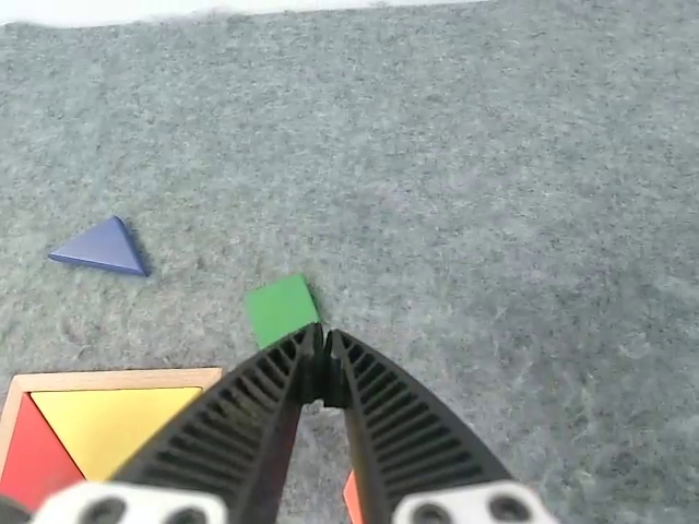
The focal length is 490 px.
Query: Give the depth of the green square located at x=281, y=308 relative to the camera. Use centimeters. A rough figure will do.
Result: It's 28 cm away.
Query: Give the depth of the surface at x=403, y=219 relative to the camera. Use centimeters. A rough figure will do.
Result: It's 30 cm away.
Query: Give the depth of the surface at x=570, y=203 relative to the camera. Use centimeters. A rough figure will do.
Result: It's 29 cm away.
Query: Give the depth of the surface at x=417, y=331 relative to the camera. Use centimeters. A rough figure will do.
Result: It's 27 cm away.
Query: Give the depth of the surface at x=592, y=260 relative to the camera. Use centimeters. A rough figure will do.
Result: It's 28 cm away.
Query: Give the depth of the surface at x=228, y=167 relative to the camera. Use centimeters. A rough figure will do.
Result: It's 33 cm away.
